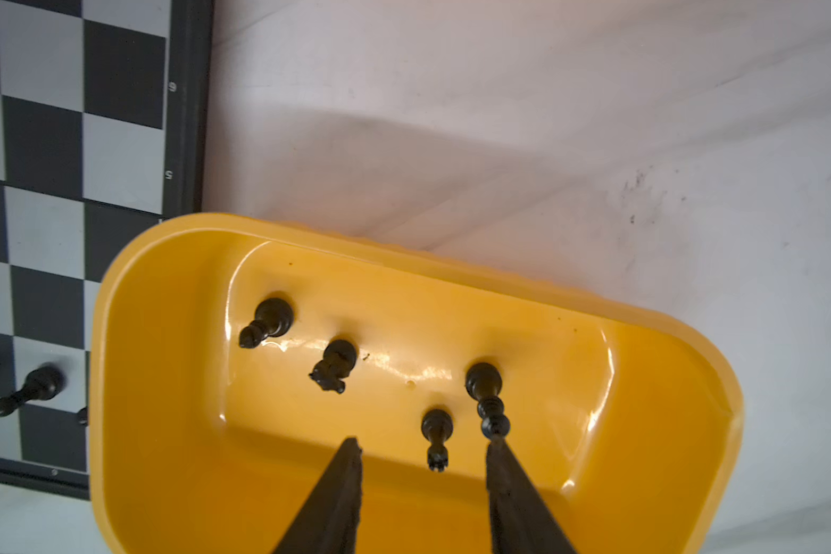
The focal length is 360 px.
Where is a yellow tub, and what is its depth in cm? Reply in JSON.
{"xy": [218, 434], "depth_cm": 20.4}
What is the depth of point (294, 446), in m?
0.210
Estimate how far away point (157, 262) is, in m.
0.134
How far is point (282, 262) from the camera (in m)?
0.186
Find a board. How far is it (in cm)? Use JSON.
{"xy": [66, 48], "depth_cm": 15.1}
